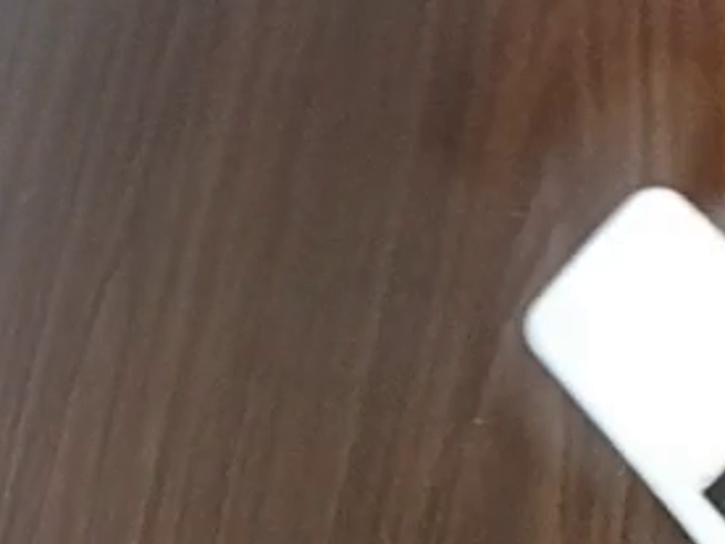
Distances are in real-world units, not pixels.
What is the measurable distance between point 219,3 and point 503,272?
0.19 m

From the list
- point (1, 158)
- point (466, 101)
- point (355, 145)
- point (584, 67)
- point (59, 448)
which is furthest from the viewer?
point (1, 158)

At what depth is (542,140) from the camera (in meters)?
0.25

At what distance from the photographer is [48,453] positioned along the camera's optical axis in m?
0.36

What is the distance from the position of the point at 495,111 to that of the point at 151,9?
20.0cm

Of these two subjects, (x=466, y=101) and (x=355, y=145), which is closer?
(x=466, y=101)

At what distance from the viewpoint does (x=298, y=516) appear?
27.3 cm

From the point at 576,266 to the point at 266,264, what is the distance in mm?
123

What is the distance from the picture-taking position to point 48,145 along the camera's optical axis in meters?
0.41

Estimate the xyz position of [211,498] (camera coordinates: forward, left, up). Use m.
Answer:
(0.296, 0.052, -0.078)

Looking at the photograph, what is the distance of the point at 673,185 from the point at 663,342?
49 millimetres

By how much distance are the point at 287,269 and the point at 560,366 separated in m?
0.12

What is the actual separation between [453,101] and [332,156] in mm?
48

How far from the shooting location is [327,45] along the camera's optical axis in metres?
0.31

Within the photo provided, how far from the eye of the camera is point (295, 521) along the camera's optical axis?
27.3 cm

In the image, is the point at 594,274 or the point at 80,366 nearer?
the point at 594,274

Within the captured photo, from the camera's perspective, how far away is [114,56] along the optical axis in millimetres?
398

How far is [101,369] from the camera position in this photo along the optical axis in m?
0.35

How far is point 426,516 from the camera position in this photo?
247 mm

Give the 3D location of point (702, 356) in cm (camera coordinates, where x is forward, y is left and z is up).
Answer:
(19.4, -7.9, -1.9)

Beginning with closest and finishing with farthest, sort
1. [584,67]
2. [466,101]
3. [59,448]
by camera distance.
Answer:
[584,67] < [466,101] < [59,448]

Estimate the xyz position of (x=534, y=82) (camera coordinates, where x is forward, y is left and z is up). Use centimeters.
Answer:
(25.9, -5.2, 5.7)

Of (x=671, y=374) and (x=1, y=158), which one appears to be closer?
(x=671, y=374)
